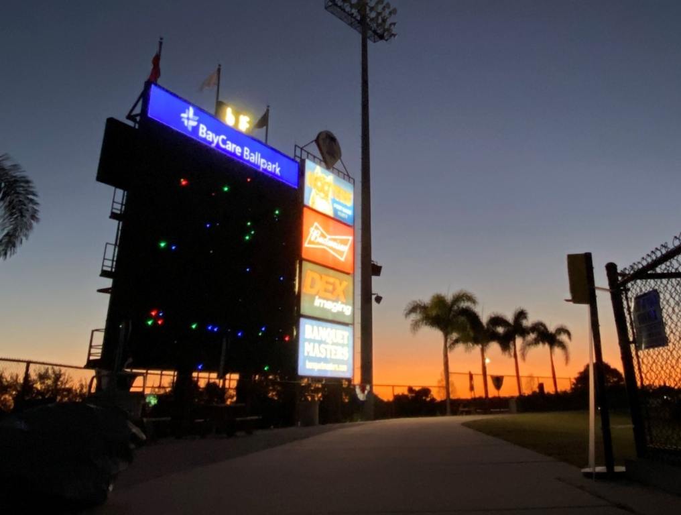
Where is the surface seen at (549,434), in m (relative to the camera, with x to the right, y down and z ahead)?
(4.60, 3.90, 10.94)

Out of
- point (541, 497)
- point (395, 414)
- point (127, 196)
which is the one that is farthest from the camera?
point (395, 414)

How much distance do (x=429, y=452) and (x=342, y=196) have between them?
21859 mm

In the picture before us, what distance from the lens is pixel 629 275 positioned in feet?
17.4

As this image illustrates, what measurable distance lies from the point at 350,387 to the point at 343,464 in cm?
1848

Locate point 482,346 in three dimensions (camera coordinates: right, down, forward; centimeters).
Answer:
(1145, 717, 4012)

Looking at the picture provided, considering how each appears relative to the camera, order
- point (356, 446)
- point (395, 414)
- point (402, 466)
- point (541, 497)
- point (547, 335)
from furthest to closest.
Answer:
point (547, 335)
point (395, 414)
point (356, 446)
point (402, 466)
point (541, 497)

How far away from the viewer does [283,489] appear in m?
5.35

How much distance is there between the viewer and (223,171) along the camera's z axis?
22.5 meters

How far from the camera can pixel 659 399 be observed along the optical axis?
549 cm

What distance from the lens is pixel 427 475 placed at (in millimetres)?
6043

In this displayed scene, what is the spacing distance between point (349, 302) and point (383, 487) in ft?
68.2

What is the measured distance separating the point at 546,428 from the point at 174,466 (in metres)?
9.94

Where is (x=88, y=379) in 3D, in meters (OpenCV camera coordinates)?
(-6.70, 3.23, 13.20)

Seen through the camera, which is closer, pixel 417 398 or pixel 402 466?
pixel 402 466

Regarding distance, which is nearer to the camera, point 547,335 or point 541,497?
point 541,497

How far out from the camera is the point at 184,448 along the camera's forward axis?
34.1ft

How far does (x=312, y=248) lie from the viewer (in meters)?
25.1

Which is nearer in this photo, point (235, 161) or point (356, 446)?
point (356, 446)

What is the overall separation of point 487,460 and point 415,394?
24.0 metres

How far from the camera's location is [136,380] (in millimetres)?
17344

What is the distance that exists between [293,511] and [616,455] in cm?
525

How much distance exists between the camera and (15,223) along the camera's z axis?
31.8 ft
